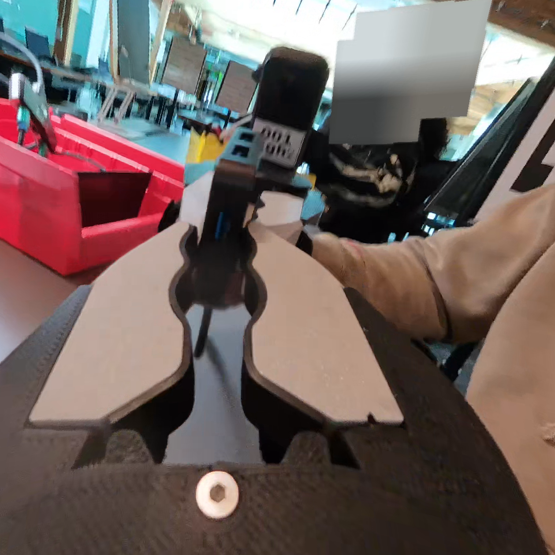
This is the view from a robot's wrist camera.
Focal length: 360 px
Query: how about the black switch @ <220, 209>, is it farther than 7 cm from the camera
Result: yep
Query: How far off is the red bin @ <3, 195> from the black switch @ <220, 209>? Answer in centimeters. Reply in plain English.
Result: A straight line from the black switch @ <220, 209> to the red bin @ <3, 195> would be 30.2 cm long.
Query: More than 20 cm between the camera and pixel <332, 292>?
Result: nope
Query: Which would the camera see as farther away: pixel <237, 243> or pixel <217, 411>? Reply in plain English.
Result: Given pixel <237, 243> and pixel <217, 411>, the farther one from the lens is pixel <217, 411>.
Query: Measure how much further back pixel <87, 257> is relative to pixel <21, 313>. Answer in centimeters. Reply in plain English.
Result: The additional distance from the camera to pixel <87, 257>, beyond pixel <21, 313>, is 5.8 cm.
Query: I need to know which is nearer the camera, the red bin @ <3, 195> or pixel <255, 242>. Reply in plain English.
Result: Depth-wise, of the red bin @ <3, 195> and pixel <255, 242>, the nearer is pixel <255, 242>.
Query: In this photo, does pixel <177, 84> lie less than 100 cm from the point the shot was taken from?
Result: nope
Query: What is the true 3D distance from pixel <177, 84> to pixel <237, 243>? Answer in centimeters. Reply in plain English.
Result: Measured point to point, pixel <177, 84> and pixel <237, 243> are 264.4 cm apart.
